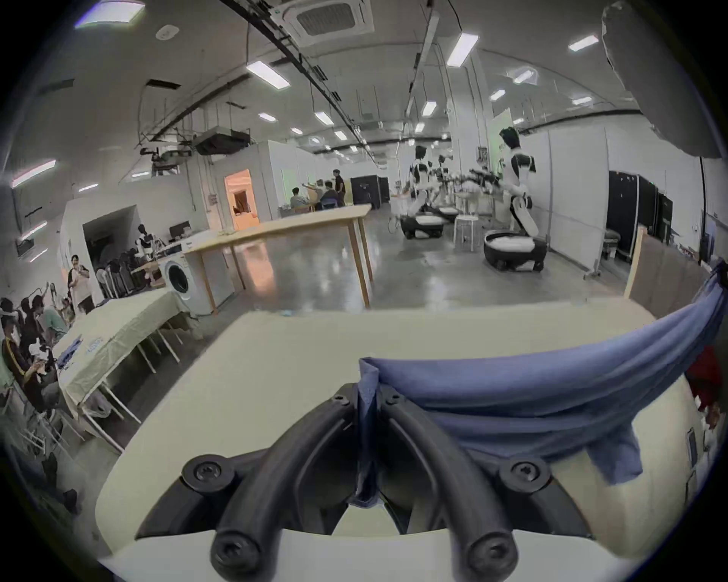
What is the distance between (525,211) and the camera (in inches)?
68.49

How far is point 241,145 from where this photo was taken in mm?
4944

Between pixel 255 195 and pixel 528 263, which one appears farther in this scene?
pixel 255 195

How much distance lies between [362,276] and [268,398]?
1.22 m

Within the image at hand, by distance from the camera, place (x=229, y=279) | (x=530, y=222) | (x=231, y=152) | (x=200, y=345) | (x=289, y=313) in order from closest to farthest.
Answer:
(x=289, y=313), (x=200, y=345), (x=530, y=222), (x=229, y=279), (x=231, y=152)

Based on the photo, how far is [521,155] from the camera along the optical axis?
1.41 metres

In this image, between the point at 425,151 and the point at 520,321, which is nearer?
the point at 520,321

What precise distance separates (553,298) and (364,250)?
73.30 inches

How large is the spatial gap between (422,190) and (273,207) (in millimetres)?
4778

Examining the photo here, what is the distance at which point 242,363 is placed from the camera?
0.62 m

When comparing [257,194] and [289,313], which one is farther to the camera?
[257,194]

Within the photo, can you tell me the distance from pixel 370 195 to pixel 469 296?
6.20 meters

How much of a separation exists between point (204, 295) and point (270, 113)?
635.3 centimetres

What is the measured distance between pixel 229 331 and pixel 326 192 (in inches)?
224.37

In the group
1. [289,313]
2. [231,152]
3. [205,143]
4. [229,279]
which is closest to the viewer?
[289,313]

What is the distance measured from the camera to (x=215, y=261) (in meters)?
2.03

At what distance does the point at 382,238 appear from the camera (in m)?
3.88

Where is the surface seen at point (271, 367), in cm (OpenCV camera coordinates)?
(-28.4, 23.3, 59.9)

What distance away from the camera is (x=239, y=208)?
20.636ft

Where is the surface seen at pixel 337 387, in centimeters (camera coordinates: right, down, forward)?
(-6.9, 24.3, 51.4)

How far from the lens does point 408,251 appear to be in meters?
3.01

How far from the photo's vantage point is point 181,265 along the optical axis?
167.0 cm

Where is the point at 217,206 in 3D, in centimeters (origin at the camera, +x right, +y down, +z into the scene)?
(-495.2, -286.5, 581.5)
